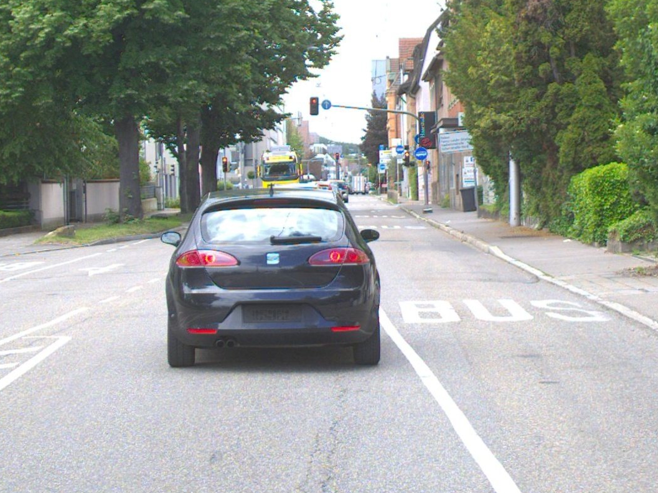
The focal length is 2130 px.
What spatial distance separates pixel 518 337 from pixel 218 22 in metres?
51.9

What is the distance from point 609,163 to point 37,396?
3007 centimetres

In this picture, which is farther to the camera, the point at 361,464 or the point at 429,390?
the point at 429,390

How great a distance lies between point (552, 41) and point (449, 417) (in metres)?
34.4

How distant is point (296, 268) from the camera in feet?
53.2

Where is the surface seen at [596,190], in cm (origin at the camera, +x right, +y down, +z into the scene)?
(563, -117, 4481)

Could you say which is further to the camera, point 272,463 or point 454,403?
point 454,403

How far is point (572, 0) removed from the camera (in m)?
46.7

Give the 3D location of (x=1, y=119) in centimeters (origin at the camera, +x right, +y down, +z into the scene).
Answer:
(-1149, -444, 7472)

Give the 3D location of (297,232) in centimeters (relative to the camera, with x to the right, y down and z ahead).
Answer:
(-24, -10, 1628)

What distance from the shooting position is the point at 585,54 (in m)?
46.7

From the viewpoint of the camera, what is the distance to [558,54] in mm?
46997

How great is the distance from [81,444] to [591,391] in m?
4.27

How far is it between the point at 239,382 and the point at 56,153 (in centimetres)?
6004

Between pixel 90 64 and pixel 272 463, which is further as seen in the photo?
pixel 90 64

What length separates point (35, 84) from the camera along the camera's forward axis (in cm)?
6822

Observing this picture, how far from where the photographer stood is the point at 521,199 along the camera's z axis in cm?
6534

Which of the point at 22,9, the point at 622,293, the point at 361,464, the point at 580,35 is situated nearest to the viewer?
the point at 361,464

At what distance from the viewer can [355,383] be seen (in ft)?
50.2

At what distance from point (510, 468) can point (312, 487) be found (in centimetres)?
124

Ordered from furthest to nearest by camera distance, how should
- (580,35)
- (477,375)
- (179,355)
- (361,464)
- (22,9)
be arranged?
(22,9), (580,35), (179,355), (477,375), (361,464)

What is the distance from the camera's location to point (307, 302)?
1627 centimetres

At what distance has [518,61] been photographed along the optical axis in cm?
4944
